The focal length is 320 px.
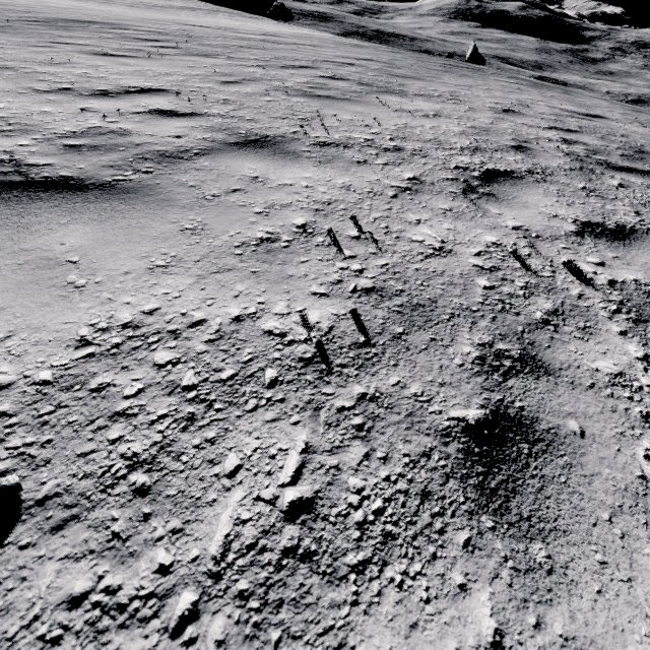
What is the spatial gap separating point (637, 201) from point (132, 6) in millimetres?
30272

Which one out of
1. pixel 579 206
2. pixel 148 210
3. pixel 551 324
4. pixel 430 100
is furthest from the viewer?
pixel 430 100

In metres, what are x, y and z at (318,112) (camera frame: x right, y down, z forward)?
(-0.08, -2.56, 3.91)

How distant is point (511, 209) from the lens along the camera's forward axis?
248 cm

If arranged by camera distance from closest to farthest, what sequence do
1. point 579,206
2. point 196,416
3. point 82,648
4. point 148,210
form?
point 82,648, point 196,416, point 148,210, point 579,206

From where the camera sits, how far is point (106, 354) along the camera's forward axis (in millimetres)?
1167

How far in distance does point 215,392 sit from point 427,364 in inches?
31.4

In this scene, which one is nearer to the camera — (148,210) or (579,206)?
(148,210)

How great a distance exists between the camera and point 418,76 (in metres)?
8.24

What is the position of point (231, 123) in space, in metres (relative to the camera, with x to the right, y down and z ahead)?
(-0.97, -2.08, 3.36)

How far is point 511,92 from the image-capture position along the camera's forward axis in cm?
839

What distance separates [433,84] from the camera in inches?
283

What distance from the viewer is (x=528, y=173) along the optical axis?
3184mm

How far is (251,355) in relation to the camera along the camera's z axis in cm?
123

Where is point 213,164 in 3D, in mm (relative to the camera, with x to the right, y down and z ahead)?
(-872, -1261, 2547)

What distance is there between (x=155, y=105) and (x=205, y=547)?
4341 mm

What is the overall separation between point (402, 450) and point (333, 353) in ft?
1.42

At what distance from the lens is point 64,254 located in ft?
5.11

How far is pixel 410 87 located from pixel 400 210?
230 inches

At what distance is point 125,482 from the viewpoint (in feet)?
2.88

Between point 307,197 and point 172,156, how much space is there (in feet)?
3.94

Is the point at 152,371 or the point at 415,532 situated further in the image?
the point at 152,371

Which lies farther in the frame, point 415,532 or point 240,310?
point 240,310
